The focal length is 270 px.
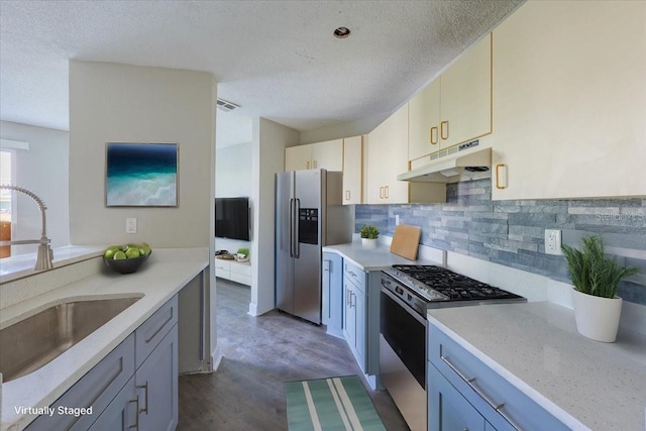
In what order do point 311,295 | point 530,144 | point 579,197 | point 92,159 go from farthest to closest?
1. point 311,295
2. point 92,159
3. point 530,144
4. point 579,197

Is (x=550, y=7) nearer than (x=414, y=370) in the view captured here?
Yes

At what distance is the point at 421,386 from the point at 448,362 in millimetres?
391

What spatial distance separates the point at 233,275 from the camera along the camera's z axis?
469 cm

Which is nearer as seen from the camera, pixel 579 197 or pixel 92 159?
pixel 579 197

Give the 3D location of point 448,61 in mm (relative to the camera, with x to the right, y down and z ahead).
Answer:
(923, -1135, 1977)

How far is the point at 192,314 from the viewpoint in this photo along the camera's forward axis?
2184 millimetres

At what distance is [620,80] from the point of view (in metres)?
0.74

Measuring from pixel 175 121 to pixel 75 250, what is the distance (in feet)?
3.69

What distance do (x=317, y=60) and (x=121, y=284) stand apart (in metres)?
1.93

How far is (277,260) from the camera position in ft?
11.3

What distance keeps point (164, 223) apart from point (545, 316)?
7.97ft

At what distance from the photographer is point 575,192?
854 mm

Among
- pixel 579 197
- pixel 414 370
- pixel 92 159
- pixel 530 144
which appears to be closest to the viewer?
pixel 579 197

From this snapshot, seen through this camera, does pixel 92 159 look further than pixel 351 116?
No

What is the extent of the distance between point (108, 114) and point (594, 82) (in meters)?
2.74

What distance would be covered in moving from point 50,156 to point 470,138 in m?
5.26

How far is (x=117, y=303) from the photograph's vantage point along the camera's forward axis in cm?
133

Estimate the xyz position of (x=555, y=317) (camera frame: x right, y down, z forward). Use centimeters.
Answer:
(98, 43, 113)

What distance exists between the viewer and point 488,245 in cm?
168

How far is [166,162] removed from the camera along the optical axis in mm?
2096

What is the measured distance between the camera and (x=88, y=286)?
57.1 inches

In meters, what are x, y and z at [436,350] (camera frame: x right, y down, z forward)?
(0.49, 0.58, 1.16)
